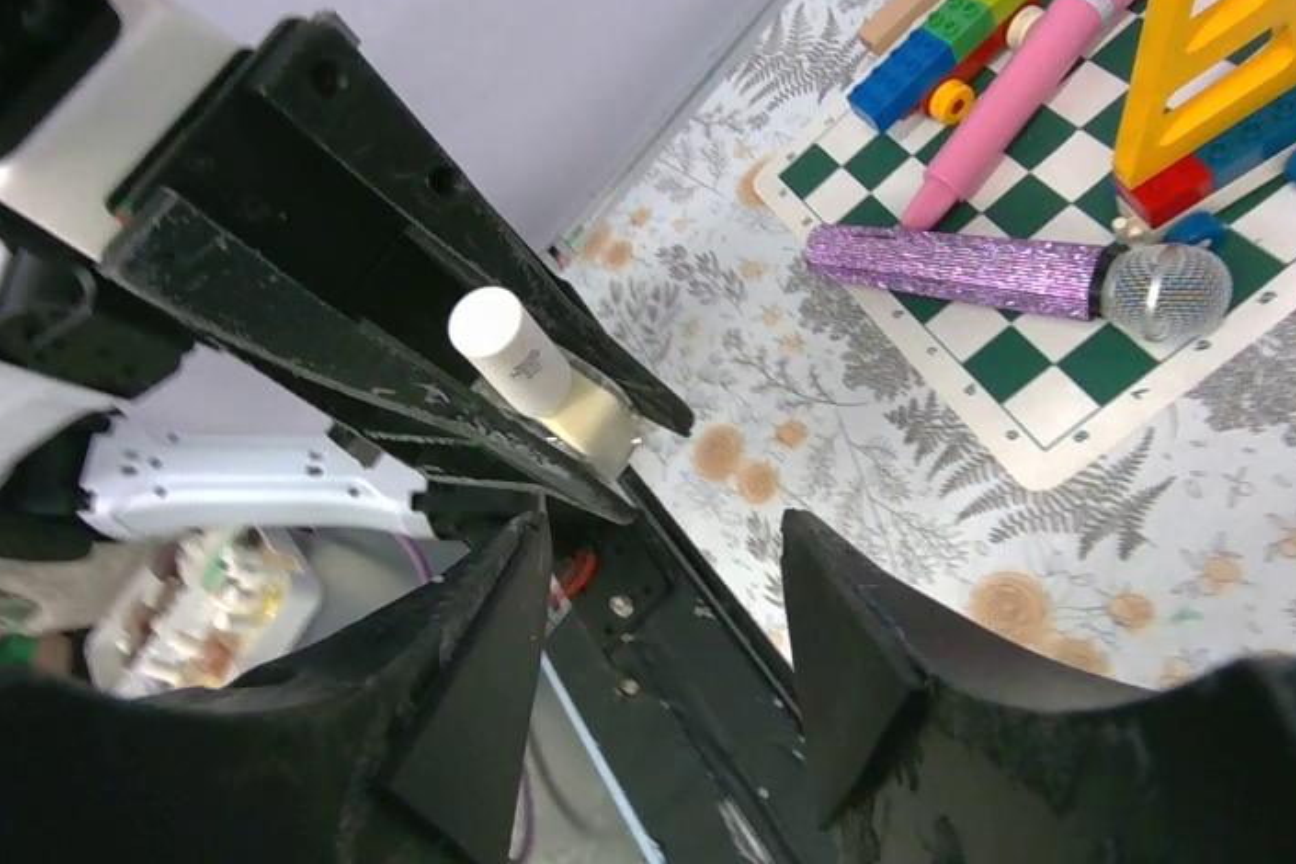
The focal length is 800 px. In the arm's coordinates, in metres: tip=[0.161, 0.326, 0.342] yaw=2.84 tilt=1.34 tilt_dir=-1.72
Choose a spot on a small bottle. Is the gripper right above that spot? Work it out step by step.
Small bottle: pixel (500, 339)
Going straight down, the gripper lands at: (1026, 691)
Gap right in the picture: about -0.020 m
Gap up in the picture: about 0.036 m
Picture right, in the arm's axes = (cos(yaw), sin(yaw)) = (cos(2.84), sin(2.84)) = (-0.955, 0.297)
Picture up, in the arm's axes = (-sin(yaw), cos(yaw)) = (-0.297, -0.955)
Move = gap right * picture right + gap up * picture up = -0.020 * (-0.955, 0.297) + 0.036 * (-0.297, -0.955) = (0.008, -0.040) m
Goal = tip + move = (0.161, 0.326) + (0.008, -0.040) = (0.169, 0.286) m
Length of the move = sqrt(0.008^2 + (-0.040)^2) = 0.041 m
Lined up (within 0.02 m)? 0.041 >= 0.02, so no
